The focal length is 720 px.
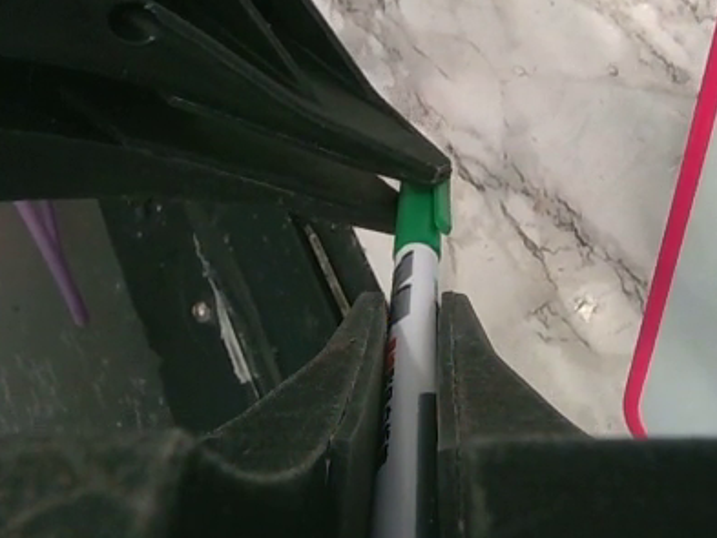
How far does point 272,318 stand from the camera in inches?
15.64

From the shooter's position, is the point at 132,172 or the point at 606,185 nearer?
the point at 132,172

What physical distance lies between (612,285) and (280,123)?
18.6cm

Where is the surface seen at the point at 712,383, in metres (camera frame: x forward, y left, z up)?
(0.228, -0.117, -0.038)

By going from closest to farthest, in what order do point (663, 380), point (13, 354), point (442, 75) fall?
point (663, 380), point (442, 75), point (13, 354)

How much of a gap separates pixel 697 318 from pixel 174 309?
0.306 m

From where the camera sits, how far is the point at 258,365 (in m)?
0.401

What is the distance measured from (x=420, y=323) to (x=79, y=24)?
0.086 metres

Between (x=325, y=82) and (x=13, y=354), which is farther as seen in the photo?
(x=13, y=354)

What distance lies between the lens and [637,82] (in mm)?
291

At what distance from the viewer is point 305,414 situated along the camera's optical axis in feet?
0.305

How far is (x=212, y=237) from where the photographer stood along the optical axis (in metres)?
0.423

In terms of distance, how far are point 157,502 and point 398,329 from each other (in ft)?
0.315

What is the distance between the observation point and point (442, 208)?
0.179 m

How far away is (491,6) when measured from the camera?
331 millimetres

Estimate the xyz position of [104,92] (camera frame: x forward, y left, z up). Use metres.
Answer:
(0.168, 0.058, 0.041)

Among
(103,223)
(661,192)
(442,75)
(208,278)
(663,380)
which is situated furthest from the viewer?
(103,223)

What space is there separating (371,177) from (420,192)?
0.016m

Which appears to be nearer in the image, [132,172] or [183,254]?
[132,172]

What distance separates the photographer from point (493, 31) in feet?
1.084

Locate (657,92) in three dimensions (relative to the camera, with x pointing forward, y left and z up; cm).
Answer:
(28.7, -12.7, 7.5)

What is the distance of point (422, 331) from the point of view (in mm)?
133

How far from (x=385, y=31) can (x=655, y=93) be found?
14.5cm
